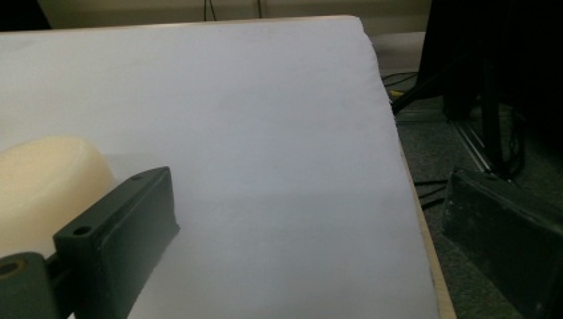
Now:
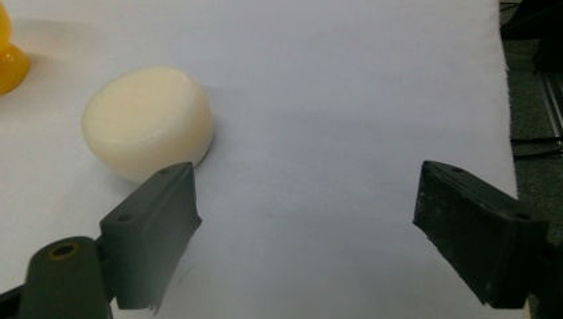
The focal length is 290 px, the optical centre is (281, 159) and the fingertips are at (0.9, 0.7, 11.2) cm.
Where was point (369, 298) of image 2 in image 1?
out of view
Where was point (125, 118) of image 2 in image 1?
[0, 187]
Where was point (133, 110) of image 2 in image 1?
[12, 178]
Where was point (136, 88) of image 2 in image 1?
[20, 157]
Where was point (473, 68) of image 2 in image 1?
[364, 105]
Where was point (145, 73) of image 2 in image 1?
[34, 142]
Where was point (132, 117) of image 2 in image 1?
[9, 185]
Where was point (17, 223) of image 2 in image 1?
out of view
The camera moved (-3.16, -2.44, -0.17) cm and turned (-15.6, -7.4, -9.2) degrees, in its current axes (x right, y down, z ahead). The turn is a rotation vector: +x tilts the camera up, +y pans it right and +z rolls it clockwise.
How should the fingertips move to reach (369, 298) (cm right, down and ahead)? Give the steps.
In image 1: out of view, so can't triangulate
Depth by eye ≈ 13.0 cm
Right of the camera = (x - centre x) * depth / focal length = (369 - 281) * 13.0 / 290 = 3.9 cm
Down from the camera = (y - centre y) * depth / focal length = (298 - 159) * 13.0 / 290 = 6.2 cm
From the fingertips = (right, down, depth) - fingertips = (3.9, 6.2, 13.0) - (0.9, 0.7, 11.2) = (3.0, 5.5, 1.8) cm
Would the fingertips close on that exact spot? no
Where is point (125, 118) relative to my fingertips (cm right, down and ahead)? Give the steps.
In image 1: (0, 187)
Lens distortion: small
Without the rotation = (0, 187) rotated by (15.6, 7.4, 9.2) degrees = (63, 69)
Disparity in x = 63 - 125 = -62 px
Pixels from centre = 63 - 281 = -218 px
Depth = (focal length * move right - pixels from centre * move ahead) / disparity = (290 * (-3.16) - (-218) * (-0.17)) / (-62) = (-916.4 - 37.06) / (-62) = -953.46 / (-62) = 15.4 cm
Right of the camera = (x - centre x) * depth / focal length = (125 - 281) * 15.4 / 290 = -8.3 cm
Down from the camera = (y - centre y) * depth / focal length = (118 - 159) * 15.4 / 290 = -2.2 cm
From the fingertips = (right, down, depth) - fingertips = (-8.3, -2.2, 15.4) - (0.9, 0.7, 11.2) = (-9.2, -2.9, 4.2) cm
Would the fingertips close on that exact spot? no
